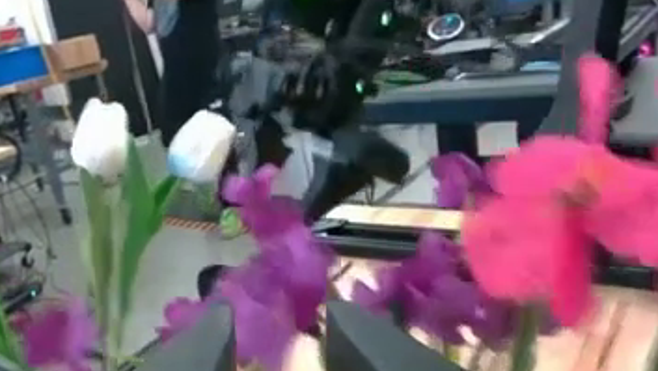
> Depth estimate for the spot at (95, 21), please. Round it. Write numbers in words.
one hundred eighty-three inches
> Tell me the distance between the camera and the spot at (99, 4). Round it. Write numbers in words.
one hundred eighty-four inches
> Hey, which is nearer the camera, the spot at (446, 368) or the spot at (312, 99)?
the spot at (446, 368)
